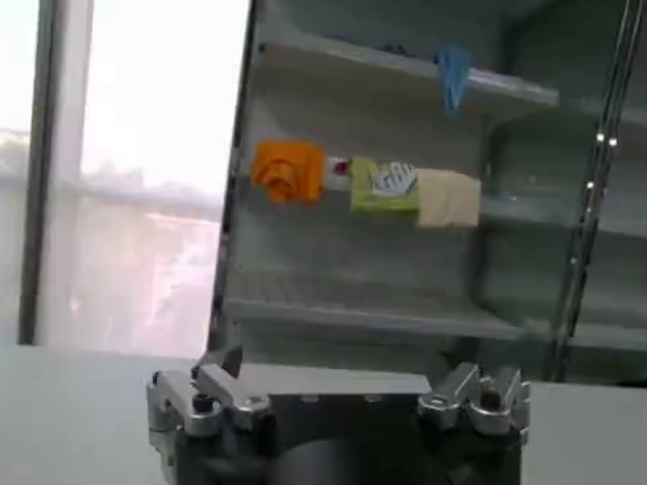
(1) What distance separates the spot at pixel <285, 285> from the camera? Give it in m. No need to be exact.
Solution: 1.4 metres from the camera.
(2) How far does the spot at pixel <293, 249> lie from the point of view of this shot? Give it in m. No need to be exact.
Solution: The depth is 1.5 metres.
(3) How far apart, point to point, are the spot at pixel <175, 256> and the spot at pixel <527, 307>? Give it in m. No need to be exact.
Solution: About 1.2 metres, straight-line.
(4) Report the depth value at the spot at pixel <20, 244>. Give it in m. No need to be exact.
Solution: 1.6 metres from the camera.
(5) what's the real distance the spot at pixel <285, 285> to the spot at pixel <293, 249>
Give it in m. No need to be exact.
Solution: Close to 0.2 metres.
